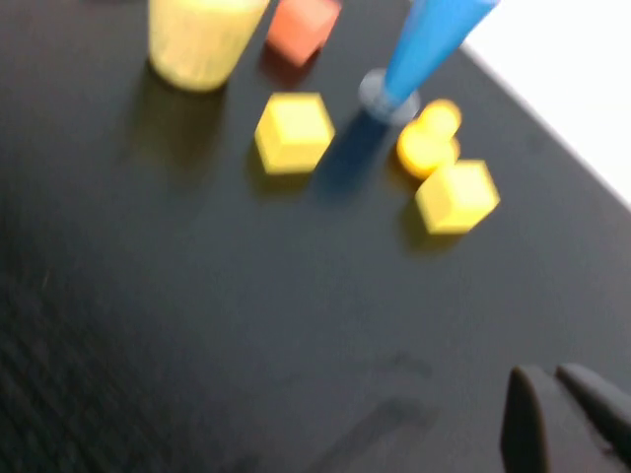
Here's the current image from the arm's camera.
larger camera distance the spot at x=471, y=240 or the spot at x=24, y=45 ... The spot at x=471, y=240.
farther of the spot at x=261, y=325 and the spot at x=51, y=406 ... The spot at x=261, y=325.
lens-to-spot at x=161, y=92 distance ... 39.0 cm.
